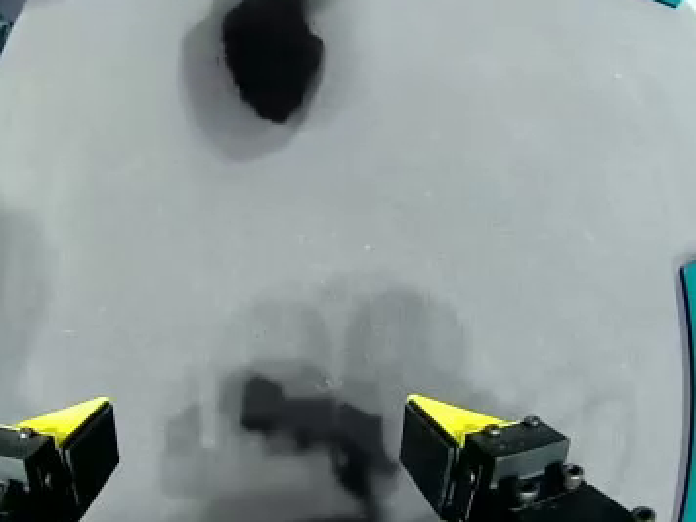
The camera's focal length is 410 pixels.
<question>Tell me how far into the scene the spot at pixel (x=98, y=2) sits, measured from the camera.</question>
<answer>12.6 inches</answer>
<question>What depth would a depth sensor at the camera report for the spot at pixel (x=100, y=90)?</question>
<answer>11.2 inches</answer>
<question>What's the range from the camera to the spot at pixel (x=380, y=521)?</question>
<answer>8.3 inches</answer>
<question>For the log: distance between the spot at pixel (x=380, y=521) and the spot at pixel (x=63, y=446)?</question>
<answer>7.9 inches</answer>
